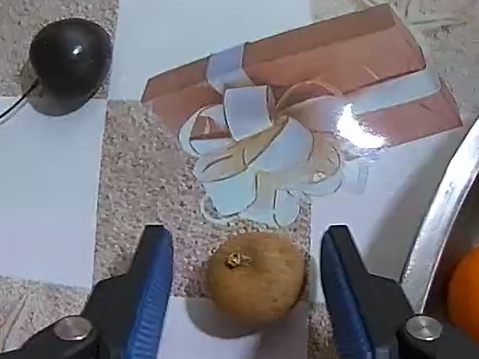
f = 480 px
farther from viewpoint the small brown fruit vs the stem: The stem
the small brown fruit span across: 2.6 cm
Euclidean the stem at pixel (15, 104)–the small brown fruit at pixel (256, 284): 10.2 cm
